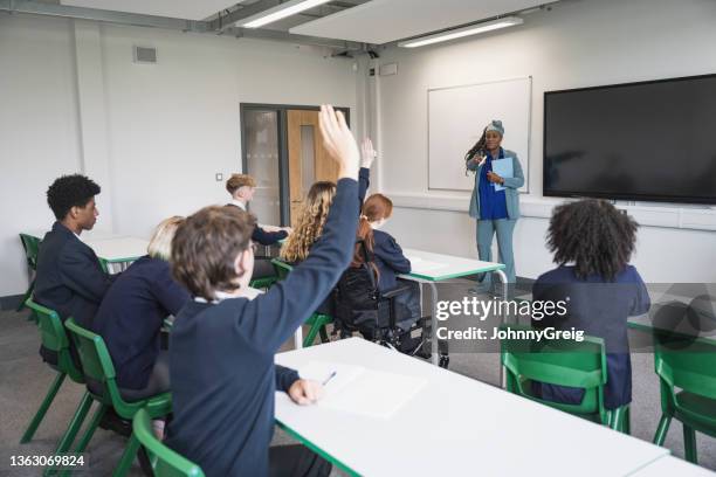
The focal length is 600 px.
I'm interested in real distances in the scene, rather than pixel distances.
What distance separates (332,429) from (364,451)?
14 cm

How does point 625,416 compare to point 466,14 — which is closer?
point 625,416

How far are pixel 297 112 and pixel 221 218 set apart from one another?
21.2 ft

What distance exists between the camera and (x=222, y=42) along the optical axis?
23.1 ft

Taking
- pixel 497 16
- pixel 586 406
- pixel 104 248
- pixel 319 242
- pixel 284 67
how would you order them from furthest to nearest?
pixel 284 67, pixel 497 16, pixel 104 248, pixel 586 406, pixel 319 242

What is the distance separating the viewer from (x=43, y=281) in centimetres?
290

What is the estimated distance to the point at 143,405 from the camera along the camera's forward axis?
239 centimetres

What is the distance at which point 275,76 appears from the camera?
7.48 metres

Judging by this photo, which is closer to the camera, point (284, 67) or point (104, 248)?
point (104, 248)

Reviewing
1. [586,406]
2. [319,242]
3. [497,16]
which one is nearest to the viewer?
[319,242]

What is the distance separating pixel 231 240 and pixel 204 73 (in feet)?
19.5

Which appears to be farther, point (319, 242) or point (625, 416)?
point (625, 416)

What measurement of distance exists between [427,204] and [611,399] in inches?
206

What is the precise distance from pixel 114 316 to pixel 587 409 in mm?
1847

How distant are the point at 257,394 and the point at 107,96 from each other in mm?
5714

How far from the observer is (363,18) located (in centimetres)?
559

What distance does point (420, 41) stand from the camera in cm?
666

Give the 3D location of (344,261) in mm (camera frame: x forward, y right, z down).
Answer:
(1526, -34, 58)

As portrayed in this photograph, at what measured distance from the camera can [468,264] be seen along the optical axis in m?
3.92

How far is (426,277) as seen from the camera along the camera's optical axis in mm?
3568

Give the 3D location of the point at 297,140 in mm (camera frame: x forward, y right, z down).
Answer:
(7797, -781, -1267)

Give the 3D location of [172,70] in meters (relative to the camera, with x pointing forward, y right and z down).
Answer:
(6.70, -2.07, -1.87)

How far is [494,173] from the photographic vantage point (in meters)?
5.99
